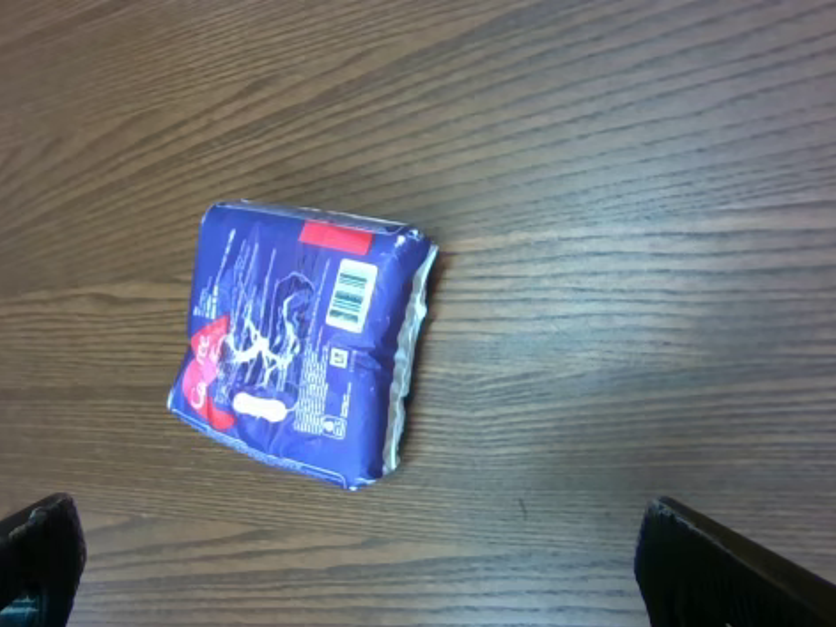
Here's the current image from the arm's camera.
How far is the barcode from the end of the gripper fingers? 7.4 in
